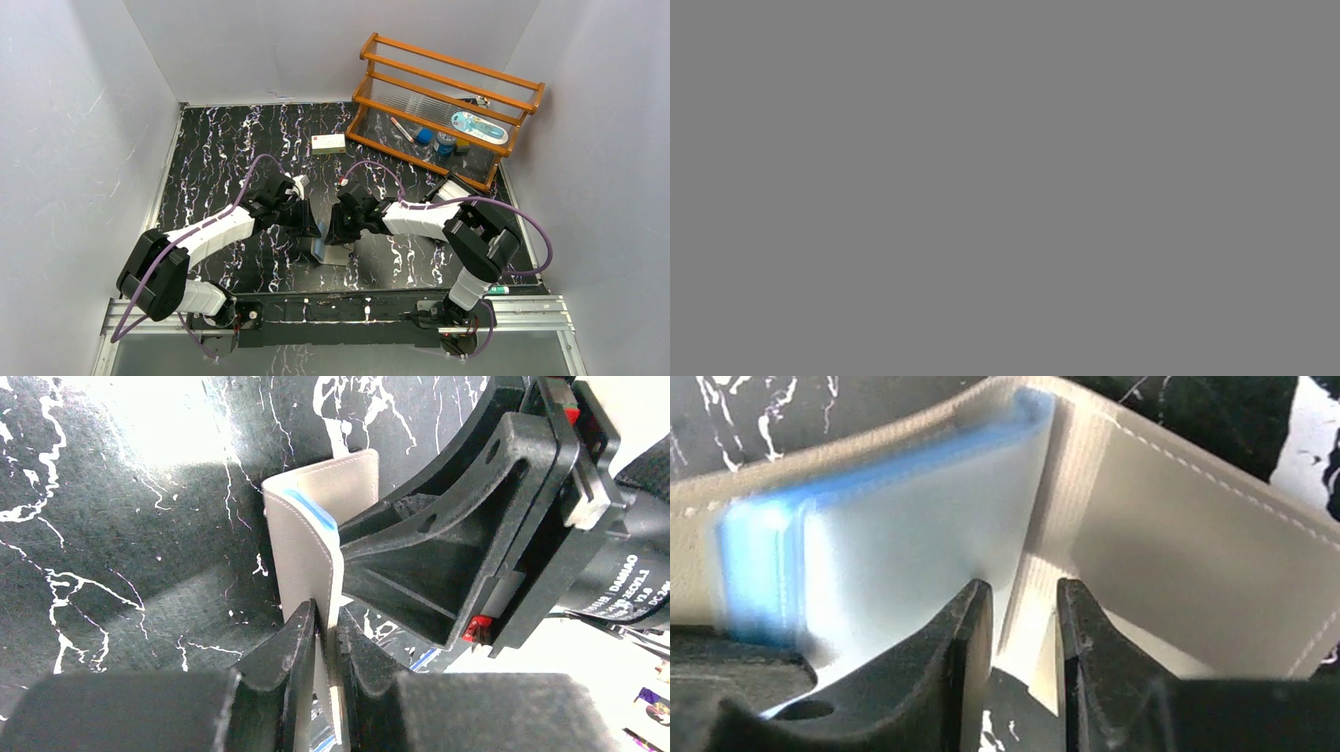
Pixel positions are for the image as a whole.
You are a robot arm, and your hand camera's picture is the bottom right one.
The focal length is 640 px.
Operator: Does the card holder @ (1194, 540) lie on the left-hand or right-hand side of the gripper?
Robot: Right.
